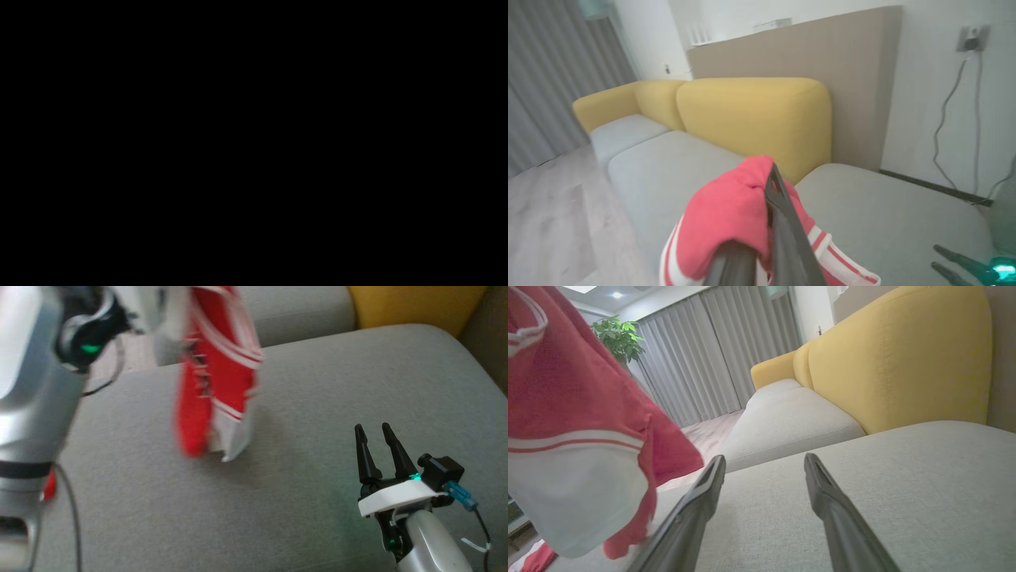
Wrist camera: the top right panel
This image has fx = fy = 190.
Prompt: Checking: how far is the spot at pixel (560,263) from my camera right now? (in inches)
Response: 41 in

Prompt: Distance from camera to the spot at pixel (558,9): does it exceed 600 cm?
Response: no

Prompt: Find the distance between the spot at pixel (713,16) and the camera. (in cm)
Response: 155 cm

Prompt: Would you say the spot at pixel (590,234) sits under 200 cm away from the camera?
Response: yes

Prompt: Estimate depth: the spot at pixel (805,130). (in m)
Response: 0.79 m

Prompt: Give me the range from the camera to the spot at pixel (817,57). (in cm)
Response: 87 cm

